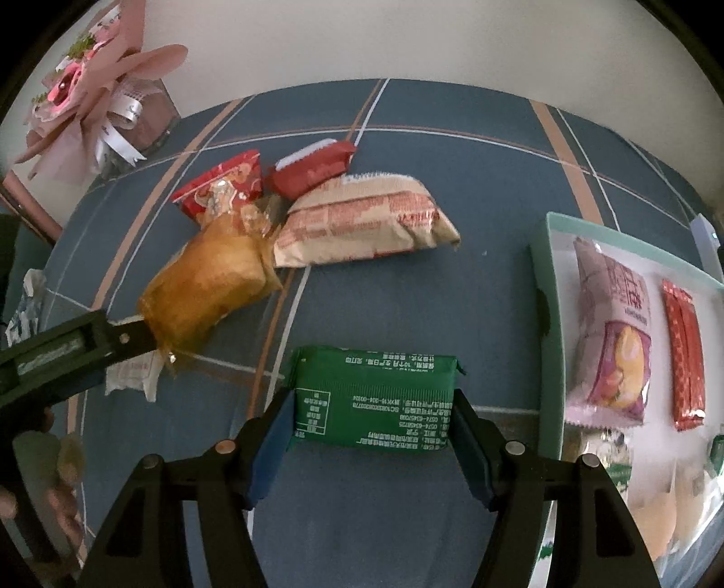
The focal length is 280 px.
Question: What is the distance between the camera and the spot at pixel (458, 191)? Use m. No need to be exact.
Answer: 0.17

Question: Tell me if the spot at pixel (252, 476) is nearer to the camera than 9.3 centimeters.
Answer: Yep

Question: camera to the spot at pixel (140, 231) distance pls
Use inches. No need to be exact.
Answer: 8

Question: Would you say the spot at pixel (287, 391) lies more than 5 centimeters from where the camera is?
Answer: Yep

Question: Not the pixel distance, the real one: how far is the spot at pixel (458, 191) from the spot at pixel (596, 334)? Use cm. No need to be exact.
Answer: 13

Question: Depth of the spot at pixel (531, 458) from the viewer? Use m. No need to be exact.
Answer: 0.06

